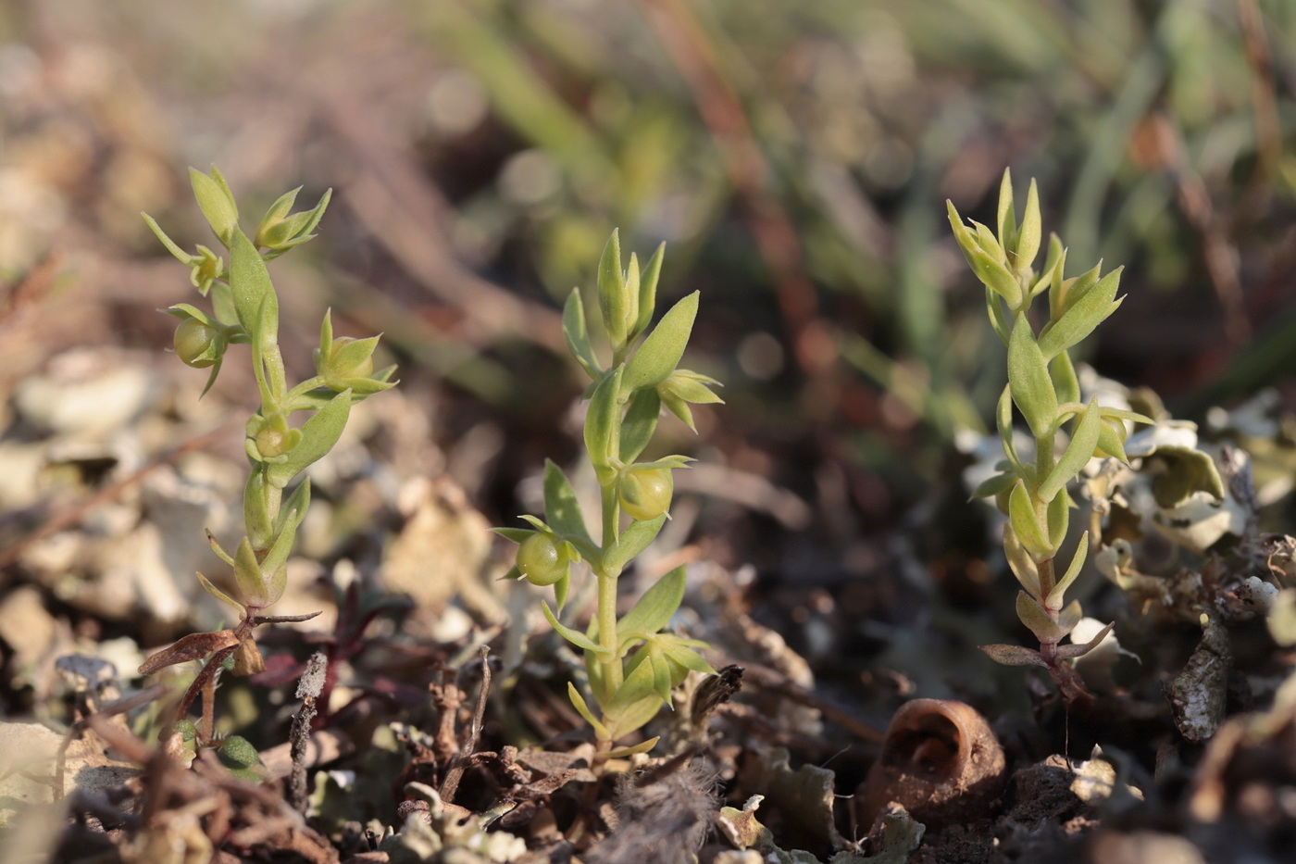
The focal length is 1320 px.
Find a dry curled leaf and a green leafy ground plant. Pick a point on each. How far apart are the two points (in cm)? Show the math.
Dry curled leaf: at (190, 650), depth ≈ 7.1 cm
Green leafy ground plant: at (268, 424), depth ≈ 6.9 cm
Offset across the image ≈ 1.3 cm
Depth offset = 7.1 - 6.9 = 0.2 cm
Straight-line distance = √(offset across the image² + depth offset²) = √(1.3² + 0.2²) = 1.3 cm
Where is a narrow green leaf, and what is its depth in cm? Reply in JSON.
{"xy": [1030, 379], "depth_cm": 7.0}
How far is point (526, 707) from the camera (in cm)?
8.6
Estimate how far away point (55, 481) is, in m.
0.10
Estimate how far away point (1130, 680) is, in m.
0.08
